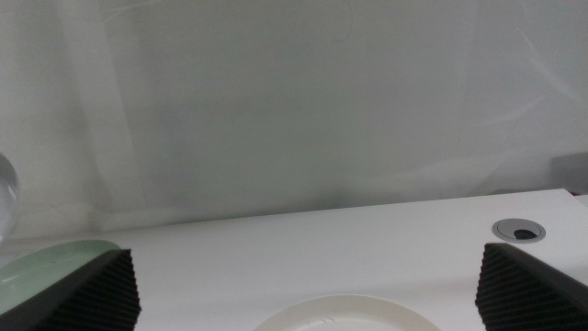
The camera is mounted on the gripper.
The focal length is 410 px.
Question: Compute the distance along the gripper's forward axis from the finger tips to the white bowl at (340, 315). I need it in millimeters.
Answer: approx. 219 millimeters

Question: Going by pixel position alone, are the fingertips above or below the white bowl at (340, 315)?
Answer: above

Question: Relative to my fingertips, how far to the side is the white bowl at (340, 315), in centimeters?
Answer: right by 3.8 centimeters

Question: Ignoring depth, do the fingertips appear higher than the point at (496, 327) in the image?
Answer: yes

